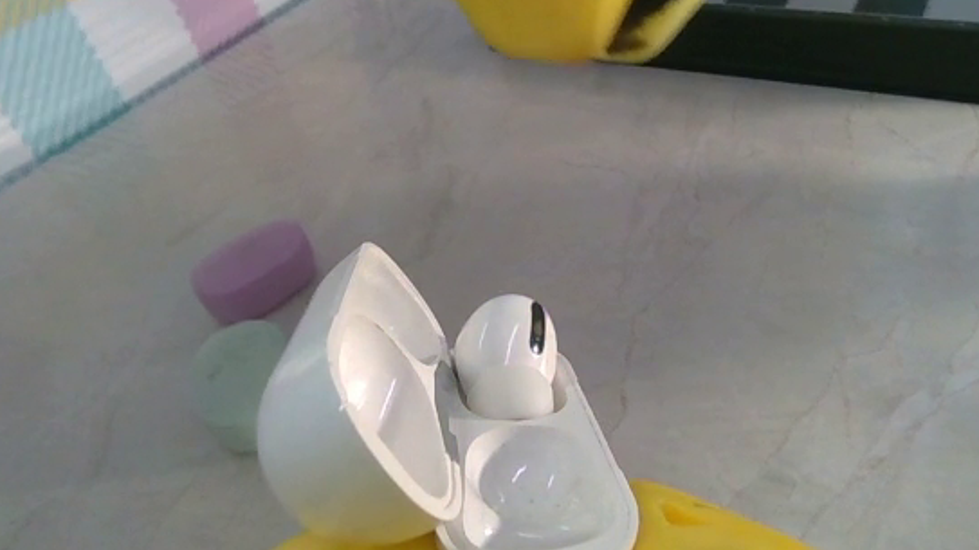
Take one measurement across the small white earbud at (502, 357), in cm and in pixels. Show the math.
Physical size: about 1.4 cm
Opposite edges: (455, 357), (556, 357)
Size in the image = 556 - 455 = 101 px
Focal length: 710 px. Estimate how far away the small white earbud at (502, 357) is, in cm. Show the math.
Depth = focal length * physical size / size in the image = 710 * 1.4 / 101 = 9.8 cm
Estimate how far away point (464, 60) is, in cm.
54.7
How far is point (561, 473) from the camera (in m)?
0.079
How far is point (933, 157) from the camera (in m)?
0.372
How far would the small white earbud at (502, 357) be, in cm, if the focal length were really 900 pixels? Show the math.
Depth = focal length * physical size / size in the image = 900 * 1.4 / 101 = 12.5 cm
